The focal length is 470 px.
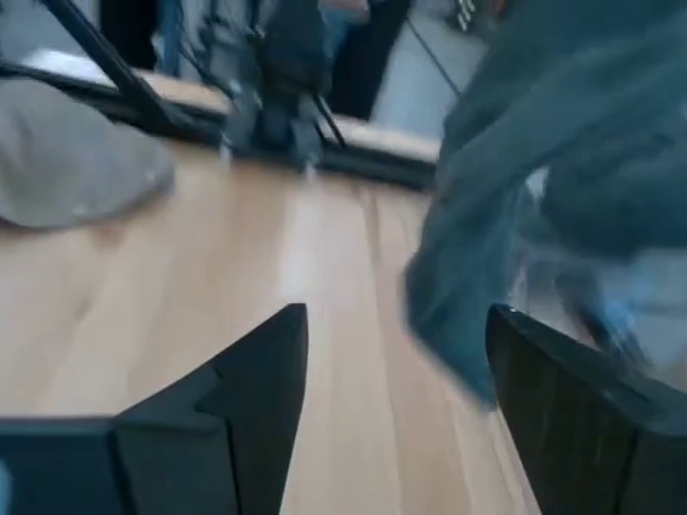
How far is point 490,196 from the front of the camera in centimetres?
11.7

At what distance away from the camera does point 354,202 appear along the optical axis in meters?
0.580

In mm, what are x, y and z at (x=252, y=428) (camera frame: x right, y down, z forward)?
(-13, 25, 69)

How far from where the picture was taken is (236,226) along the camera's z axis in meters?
0.479

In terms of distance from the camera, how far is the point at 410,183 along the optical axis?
2.099 feet

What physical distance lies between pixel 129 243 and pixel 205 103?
0.335 m

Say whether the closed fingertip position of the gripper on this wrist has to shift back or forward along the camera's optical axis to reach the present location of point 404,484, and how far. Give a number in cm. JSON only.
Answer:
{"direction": "forward", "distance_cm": 20.5}

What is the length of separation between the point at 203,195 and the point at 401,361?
0.276m

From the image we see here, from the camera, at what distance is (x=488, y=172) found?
117 mm

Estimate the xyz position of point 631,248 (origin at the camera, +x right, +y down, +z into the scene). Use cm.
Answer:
(24.7, -0.8, 39.6)

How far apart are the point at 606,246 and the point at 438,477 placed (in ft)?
0.794

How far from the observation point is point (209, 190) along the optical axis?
51.6 cm

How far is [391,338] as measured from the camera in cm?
41.6

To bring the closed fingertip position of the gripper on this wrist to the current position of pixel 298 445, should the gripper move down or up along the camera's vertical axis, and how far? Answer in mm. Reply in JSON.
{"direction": "down", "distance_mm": 109}

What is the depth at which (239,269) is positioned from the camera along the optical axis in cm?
43.3

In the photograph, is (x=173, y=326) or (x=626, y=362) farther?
(x=626, y=362)

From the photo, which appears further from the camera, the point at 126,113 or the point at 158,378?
the point at 126,113

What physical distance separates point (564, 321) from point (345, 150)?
35.3 cm

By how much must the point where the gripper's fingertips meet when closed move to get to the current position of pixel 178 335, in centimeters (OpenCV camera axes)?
(-13.8, 4.2, 24.9)

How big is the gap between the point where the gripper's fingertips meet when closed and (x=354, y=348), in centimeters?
29.3

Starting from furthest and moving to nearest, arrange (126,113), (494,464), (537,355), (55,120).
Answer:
(126,113), (55,120), (494,464), (537,355)

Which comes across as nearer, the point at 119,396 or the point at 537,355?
the point at 537,355

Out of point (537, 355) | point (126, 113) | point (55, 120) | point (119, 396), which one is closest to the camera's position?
point (537, 355)

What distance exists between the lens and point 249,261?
44.6cm

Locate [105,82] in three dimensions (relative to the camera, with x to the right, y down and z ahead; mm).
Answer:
(-328, -241, 638)

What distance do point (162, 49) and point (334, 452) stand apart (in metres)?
2.003

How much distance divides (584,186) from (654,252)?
0.080 meters
